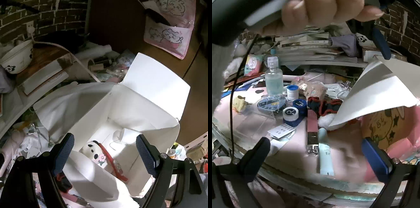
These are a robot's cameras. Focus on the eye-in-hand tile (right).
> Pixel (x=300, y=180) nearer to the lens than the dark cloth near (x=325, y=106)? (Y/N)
Y
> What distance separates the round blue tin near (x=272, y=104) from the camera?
22.4cm
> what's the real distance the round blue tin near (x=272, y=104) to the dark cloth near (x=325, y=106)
11.7cm
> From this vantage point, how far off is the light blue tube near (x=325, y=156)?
14.2cm
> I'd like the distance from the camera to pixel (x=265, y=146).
9.2cm
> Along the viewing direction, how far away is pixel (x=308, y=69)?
38.5cm
